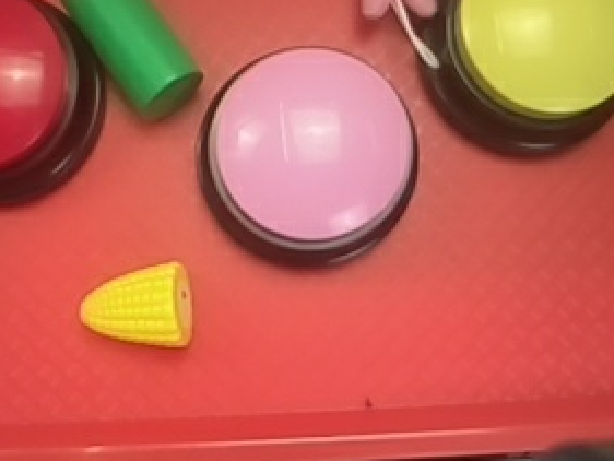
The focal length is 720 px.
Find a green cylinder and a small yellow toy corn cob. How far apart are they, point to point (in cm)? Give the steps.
Green cylinder: at (127, 33), depth ≈ 27.1 cm
Small yellow toy corn cob: at (143, 304), depth ≈ 27.1 cm
Difference across the image ≈ 10.3 cm
Depth difference = 27.1 - 27.1 = 0.0 cm
Total distance = sqrt(difference across the image^2 + depth difference^2) = sqrt(10.3^2 + 0.0^2) = 10.3 cm
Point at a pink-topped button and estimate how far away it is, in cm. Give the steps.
Location: (313, 151)
Edge pixels: (199, 156), (416, 156)
Span in pixels = 416 - 199 = 217 px
Real span ≈ 8.3 cm
Depth = focal length * real span / span in pixels = 720 * 8.3 / 217 = 27.5 cm
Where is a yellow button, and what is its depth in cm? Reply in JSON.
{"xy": [547, 38], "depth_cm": 26.5}
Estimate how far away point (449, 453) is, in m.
0.284
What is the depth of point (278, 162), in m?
0.270
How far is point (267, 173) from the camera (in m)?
0.270
